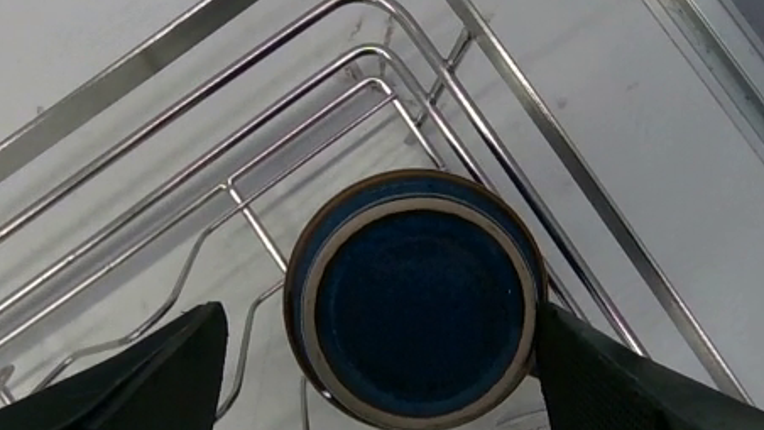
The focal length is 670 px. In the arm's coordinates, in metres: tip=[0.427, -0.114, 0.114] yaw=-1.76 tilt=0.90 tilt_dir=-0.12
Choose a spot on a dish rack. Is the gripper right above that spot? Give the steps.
Dish rack: at (14, 320)
Where the gripper would land: (375, 305)
Gap right in the image: about -0.152 m
Gap up in the image: about -0.017 m
Image right, in the arm's axes = (cos(yaw), sin(yaw)) = (cos(-1.76), sin(-1.76)) = (-0.188, -0.982)
Image up, in the arm's axes = (-sin(yaw), cos(yaw)) = (0.982, -0.188)
Move = gap right * image right + gap up * image up = -0.152 * (-0.188, -0.982) + (-0.017) * (0.982, -0.188) = (0.012, 0.152) m
Goal = tip + move = (0.427, -0.114) + (0.012, 0.152) = (0.439, 0.038) m
Distance to move = sqrt(0.012^2 + 0.152^2) = 0.152 m
Lined up (within 0.02 m)? 0.152 >= 0.02, so no
